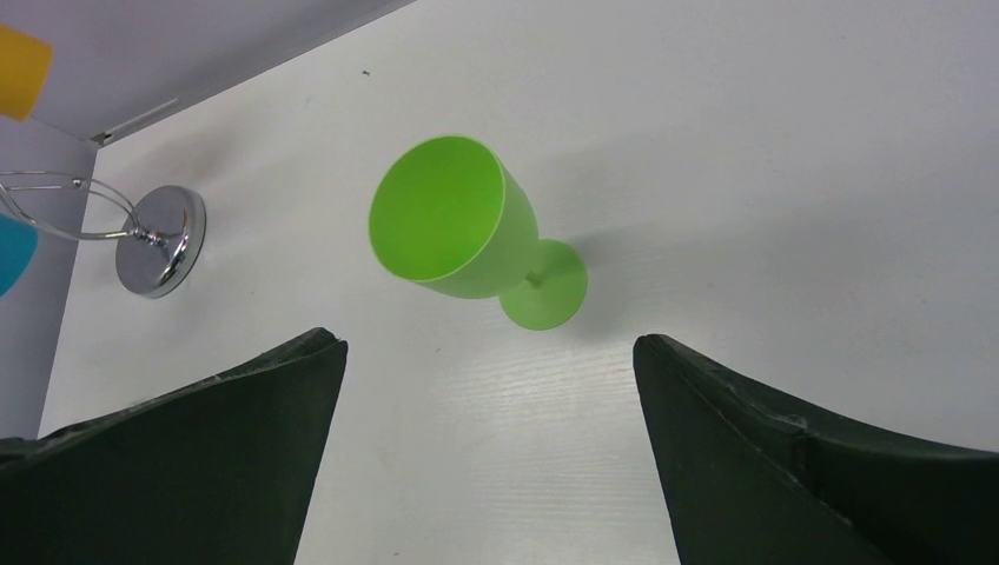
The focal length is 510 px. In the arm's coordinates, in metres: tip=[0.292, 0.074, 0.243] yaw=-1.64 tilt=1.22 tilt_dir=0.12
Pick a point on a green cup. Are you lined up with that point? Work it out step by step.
Green cup: pixel (452, 223)
Going straight down, the gripper lands at: (641, 398)
Error right in the picture ≈ -0.088 m
Error up in the picture ≈ 0.103 m
Picture right, in the arm's axes = (cos(yaw), sin(yaw)) = (cos(-1.64), sin(-1.64)) = (-0.069, -0.998)
Picture up, in the arm's axes = (-sin(yaw), cos(yaw)) = (0.998, -0.069)
Move = error right × picture right + error up × picture up = -0.088 × (-0.069, -0.998) + 0.103 × (0.998, -0.069) = (0.109, 0.081) m
Goal = tip + move = (0.292, 0.074) + (0.109, 0.081) = (0.401, 0.155) m
Length of the move = √(0.109² + 0.081²) = 0.136 m
Lined up (within 0.02 m)? 0.136 ≥ 0.02, so no
